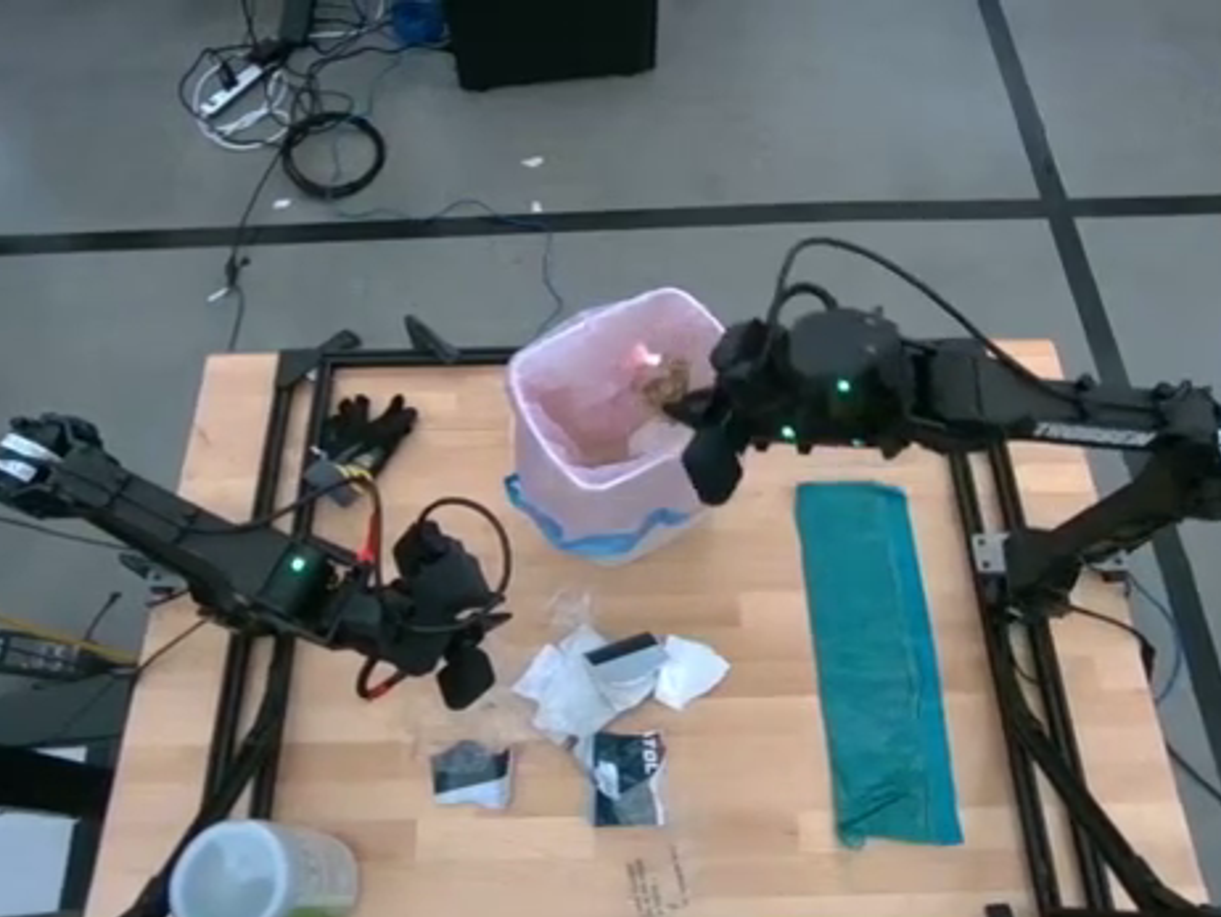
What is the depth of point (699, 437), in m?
0.674
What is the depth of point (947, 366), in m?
0.636
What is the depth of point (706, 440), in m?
0.669
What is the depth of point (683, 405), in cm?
74.2
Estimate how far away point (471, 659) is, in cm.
78.5
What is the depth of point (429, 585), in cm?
78.2
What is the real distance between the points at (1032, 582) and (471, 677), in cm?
59.0
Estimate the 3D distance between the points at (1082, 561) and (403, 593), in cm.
67.9
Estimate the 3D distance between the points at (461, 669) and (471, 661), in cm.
1.2
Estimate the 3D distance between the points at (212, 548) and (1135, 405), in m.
0.734
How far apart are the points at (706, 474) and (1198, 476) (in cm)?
38.5
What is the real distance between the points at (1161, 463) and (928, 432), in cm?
26.6
